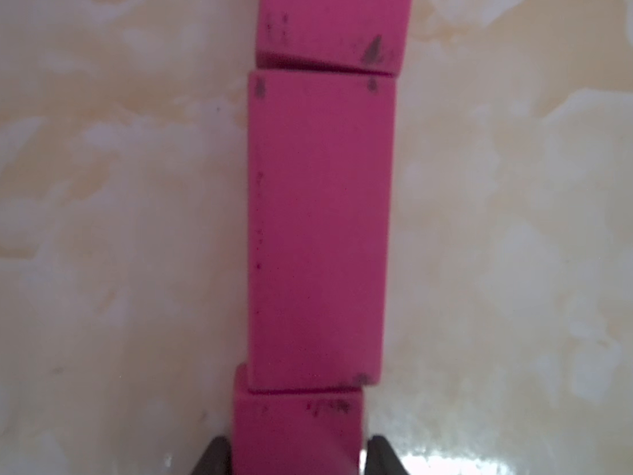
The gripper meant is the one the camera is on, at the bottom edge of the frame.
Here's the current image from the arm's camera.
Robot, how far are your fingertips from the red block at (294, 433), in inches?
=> 0.9
